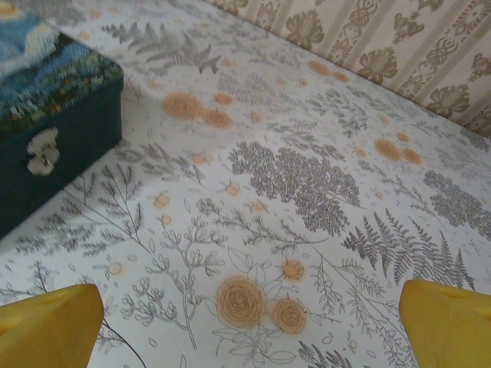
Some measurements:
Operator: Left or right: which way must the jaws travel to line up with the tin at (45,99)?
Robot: left
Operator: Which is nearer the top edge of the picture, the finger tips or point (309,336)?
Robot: the finger tips
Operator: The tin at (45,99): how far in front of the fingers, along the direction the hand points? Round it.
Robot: approximately 13 cm
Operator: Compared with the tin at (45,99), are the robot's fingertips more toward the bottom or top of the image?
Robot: bottom
